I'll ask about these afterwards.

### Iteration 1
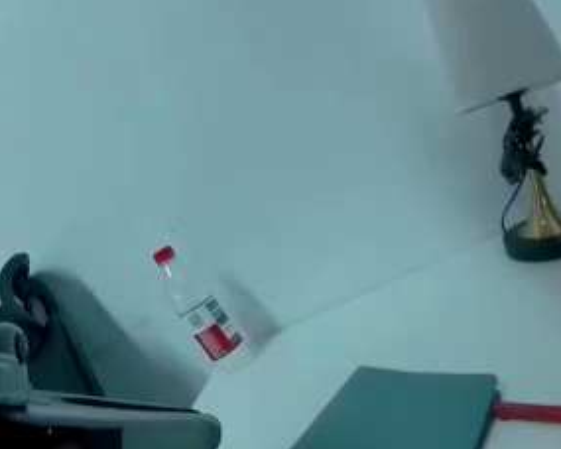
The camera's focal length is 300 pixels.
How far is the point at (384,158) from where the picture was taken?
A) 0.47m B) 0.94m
A) 0.47m
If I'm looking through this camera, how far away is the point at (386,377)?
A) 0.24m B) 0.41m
A) 0.24m
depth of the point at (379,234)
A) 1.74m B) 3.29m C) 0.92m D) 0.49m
D) 0.49m
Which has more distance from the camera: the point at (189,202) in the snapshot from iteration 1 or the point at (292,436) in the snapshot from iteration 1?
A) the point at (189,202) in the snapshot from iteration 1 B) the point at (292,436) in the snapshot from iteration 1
A) the point at (189,202) in the snapshot from iteration 1
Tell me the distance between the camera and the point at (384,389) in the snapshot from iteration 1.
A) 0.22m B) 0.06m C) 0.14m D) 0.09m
A) 0.22m

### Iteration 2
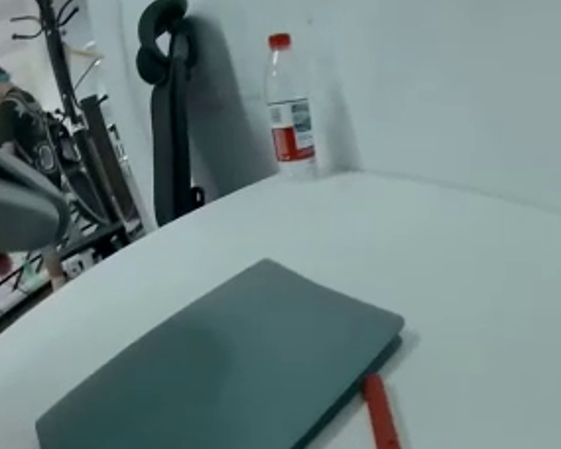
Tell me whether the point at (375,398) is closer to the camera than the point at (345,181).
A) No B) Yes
B) Yes
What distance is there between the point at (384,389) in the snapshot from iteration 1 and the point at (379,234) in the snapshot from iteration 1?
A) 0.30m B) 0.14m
A) 0.30m
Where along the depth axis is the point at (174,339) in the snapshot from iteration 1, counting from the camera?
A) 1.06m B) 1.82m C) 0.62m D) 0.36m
C) 0.62m
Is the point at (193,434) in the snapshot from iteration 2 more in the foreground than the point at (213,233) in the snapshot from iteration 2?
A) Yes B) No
A) Yes
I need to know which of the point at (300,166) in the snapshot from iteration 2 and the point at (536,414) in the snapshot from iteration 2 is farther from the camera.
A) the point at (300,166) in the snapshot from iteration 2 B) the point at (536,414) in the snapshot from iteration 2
A) the point at (300,166) in the snapshot from iteration 2
